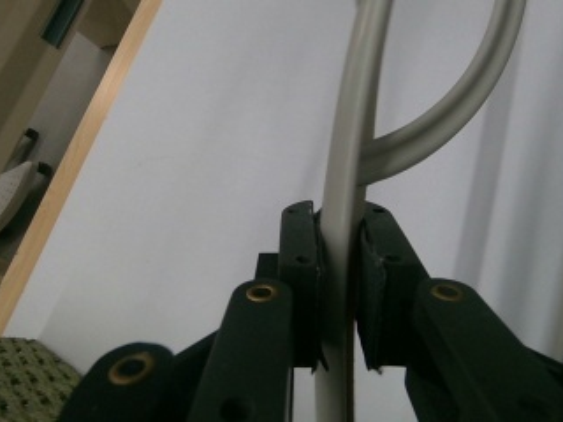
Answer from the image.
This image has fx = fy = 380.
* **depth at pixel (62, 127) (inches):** 71.9
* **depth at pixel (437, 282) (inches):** 2.9
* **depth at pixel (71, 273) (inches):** 14.1
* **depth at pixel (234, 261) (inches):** 10.5
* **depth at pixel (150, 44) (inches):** 17.4
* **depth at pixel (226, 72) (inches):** 13.7
